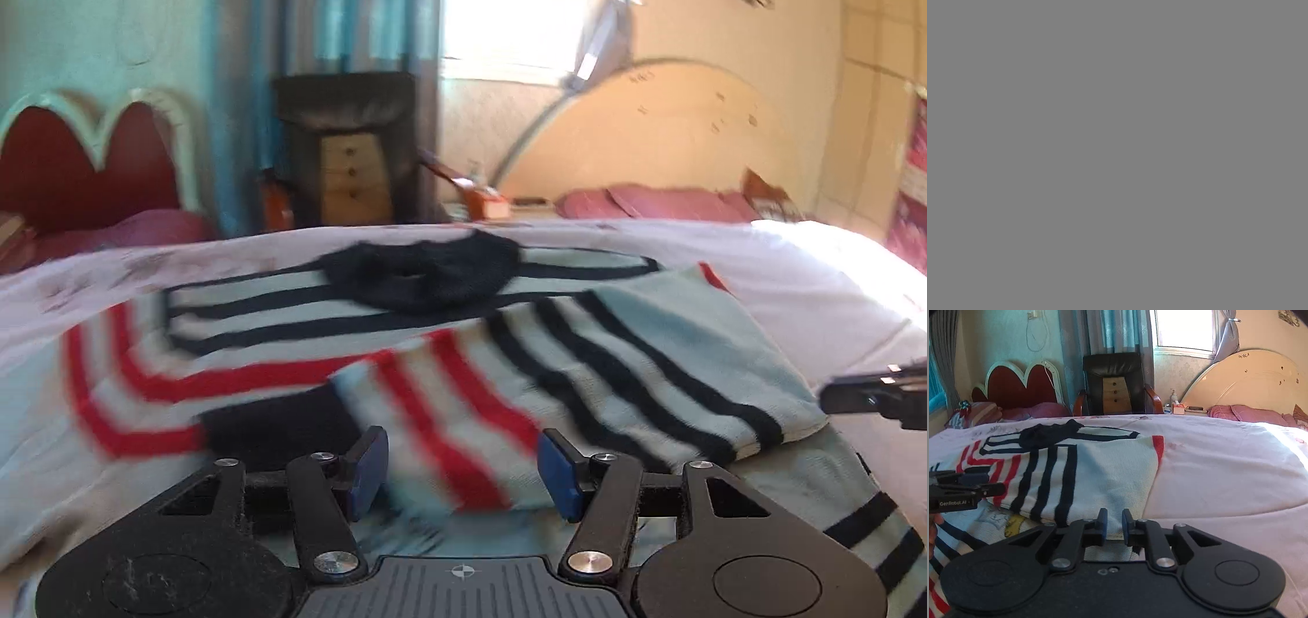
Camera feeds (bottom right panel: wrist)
> Range to the spot at pixel 1200,394?
Options: 191 centimetres | 131 centimetres | 62 centimetres | 90 centimetres
131 centimetres
> Next, the distance between the pale pink bedsheet seen at 1225,475 and the red heart-shaped headboard seen at 1021,385.
Options: 792 centimetres | 392 centimetres | 194 centimetres | 1601 centimetres
194 centimetres
> Tell me the distance from the viewpoint to the red heart-shaped headboard seen at 1021,385.
Options: 151 centimetres | 86 centimetres
151 centimetres
> What is the Euclidean distance between the cream round headboard seen at 1248,380 and the spot at pixel 1214,363?
Options: 17 centimetres | 37 centimetres
37 centimetres
> need distance the spot at pixel 1200,394 to the black armchair seen at 1116,380
Options: 34 centimetres | 75 centimetres | 112 centimetres | 51 centimetres
75 centimetres
